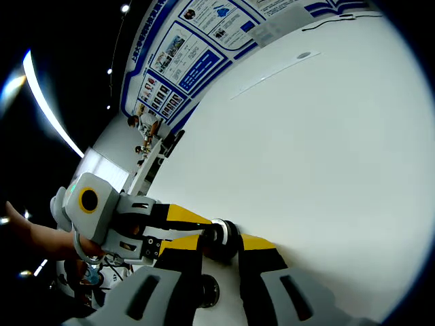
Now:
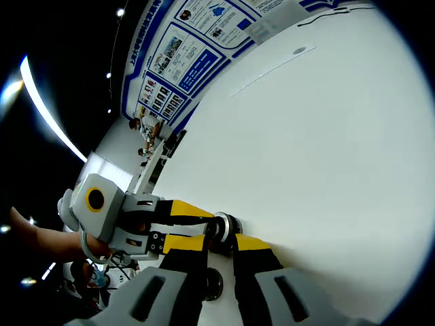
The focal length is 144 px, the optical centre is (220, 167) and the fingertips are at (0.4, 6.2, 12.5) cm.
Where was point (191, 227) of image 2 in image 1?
[187, 233]
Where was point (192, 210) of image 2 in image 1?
[189, 216]
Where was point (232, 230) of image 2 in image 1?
[232, 236]
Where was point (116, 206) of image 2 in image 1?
[110, 207]
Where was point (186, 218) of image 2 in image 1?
[183, 223]
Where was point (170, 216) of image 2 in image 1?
[166, 221]
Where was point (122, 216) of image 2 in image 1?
[116, 218]
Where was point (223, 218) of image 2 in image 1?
[221, 225]
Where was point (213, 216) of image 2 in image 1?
[211, 223]
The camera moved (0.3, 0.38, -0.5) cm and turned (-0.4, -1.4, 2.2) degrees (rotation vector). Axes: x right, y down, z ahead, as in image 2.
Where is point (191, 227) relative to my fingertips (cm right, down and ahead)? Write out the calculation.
Same point in image 1: (187, 233)
Lens distortion: small
With the camera's turn undone = (187, 233) rotated by (0.4, 1.4, -2.2) degrees = (193, 233)
Shift in y = 233 - 227 = 6 px, too small to triangulate
Estimated depth: about 20.5 cm
Right of the camera: about -4.4 cm
Down from the camera: about 9.3 cm
Offset = (right, down, depth) - fingertips = (-4.4, 9.3, 20.5) - (0.4, 6.2, 12.5) = (-4.8, 3.1, 8.0) cm
Between the fingers? no
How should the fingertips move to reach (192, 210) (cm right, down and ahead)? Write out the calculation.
Same point in image 1: (189, 216)
Lens distortion: small
With the camera's turn undone = (189, 216) rotated by (0.4, 1.4, -2.2) degrees = (195, 216)
Shift in y = 216 - 210 = 6 px, too small to triangulate
Estimated depth: about 14.1 cm
Right of the camera: about -2.9 cm
Down from the camera: about 4.4 cm
Offset = (right, down, depth) - fingertips = (-2.9, 4.4, 14.1) - (0.4, 6.2, 12.5) = (-3.3, -1.8, 1.6) cm
Between the fingers? no
